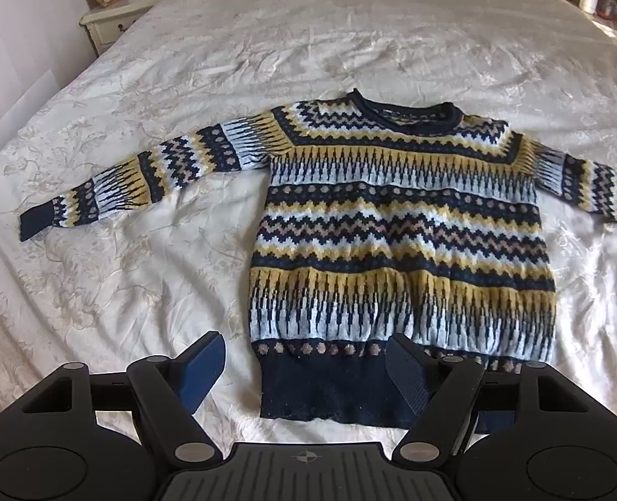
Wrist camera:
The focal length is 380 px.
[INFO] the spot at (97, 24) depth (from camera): 55 inches
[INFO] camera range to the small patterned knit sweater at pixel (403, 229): 17 inches
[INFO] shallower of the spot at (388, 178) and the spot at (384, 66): The spot at (388, 178)
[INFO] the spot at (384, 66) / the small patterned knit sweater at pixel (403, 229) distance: 17 inches
